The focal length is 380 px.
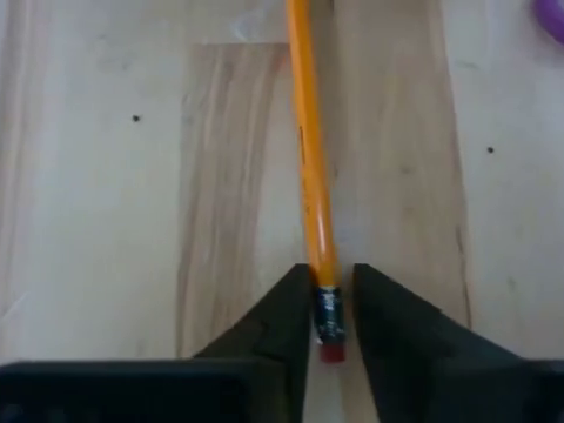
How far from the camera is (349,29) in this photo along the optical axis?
98 millimetres

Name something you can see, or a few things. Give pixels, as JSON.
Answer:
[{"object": "metal band", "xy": [327, 308]}]

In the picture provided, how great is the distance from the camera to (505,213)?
0.091 metres

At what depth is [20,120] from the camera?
3.78 inches

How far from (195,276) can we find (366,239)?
0.138 ft

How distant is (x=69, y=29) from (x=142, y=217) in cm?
5.2

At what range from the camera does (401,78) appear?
9.6cm

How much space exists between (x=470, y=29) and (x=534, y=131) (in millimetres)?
31

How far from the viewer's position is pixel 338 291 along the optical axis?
8.3cm

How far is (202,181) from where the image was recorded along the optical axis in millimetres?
94

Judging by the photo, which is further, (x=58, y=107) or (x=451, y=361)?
(x=58, y=107)

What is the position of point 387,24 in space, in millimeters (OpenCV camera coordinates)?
(27, -49, 98)

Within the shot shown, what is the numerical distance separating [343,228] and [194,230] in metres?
0.036

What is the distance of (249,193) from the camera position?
94 millimetres

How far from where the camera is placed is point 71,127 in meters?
0.095

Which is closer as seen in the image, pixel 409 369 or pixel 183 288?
pixel 409 369

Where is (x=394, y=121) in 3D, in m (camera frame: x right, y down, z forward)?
(0.028, -0.023, 0.095)
